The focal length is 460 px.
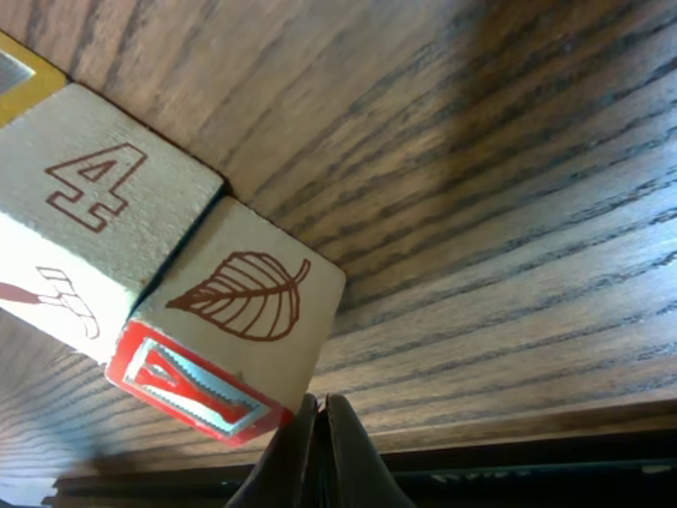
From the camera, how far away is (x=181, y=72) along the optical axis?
0.069 metres

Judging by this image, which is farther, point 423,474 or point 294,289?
point 423,474

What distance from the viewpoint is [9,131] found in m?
0.065

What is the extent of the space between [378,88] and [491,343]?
57mm

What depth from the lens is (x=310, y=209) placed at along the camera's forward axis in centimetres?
8.2

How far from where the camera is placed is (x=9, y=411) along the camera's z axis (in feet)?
0.834

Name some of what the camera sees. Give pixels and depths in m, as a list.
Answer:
- leaf block (241, 305): 0.073 m

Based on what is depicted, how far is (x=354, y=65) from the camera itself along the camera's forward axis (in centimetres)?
6.1

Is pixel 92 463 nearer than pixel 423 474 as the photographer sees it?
No

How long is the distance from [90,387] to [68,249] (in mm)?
150

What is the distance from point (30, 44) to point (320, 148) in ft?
0.169

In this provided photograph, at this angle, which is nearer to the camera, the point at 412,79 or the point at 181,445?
the point at 412,79

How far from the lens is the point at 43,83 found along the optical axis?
0.072 metres

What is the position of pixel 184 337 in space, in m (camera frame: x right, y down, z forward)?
(-0.023, 0.012, 0.066)

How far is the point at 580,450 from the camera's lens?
108mm

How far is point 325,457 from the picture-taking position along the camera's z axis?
0.075m

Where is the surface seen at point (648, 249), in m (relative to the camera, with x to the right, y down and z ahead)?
(0.046, -0.001, 0.069)
